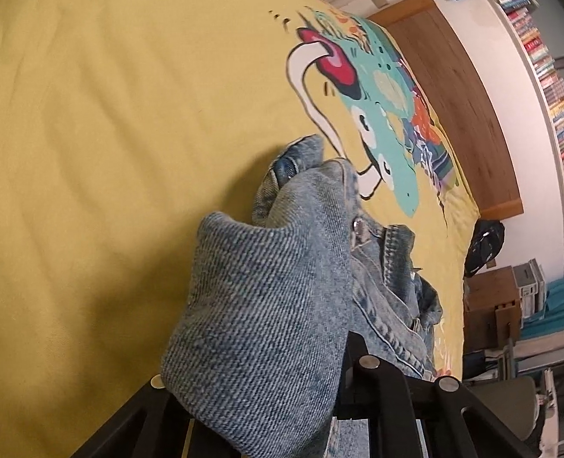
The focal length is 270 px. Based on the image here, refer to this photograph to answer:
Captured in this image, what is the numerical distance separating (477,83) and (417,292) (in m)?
1.500

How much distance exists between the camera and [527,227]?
126.2 centimetres

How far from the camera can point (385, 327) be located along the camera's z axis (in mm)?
236

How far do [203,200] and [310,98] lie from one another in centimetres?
22.5

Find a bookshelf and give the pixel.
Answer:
[561,115]

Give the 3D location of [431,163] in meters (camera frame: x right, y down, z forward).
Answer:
(0.682, -0.312, 1.053)

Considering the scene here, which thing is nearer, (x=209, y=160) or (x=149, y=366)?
(x=149, y=366)

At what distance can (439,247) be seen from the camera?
66.6cm

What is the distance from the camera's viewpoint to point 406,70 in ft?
3.337

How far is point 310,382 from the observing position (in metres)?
0.062

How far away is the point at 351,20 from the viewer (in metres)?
0.809

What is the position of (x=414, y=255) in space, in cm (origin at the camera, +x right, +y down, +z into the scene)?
(23.7, 4.6, 43.3)

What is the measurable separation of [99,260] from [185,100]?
0.409 feet

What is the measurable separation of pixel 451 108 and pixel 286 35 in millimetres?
1387

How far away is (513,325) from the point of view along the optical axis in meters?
1.214

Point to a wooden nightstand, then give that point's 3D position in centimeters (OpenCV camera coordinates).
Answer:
(496,296), at (148.2, 45.8, 134.3)

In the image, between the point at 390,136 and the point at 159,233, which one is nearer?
the point at 159,233

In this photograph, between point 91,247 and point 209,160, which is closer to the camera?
point 91,247

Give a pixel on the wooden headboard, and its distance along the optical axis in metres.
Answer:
[453,93], 1.160 metres

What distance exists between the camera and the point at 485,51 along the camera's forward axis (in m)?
0.931

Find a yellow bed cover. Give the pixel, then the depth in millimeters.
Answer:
(86, 145), 110 millimeters
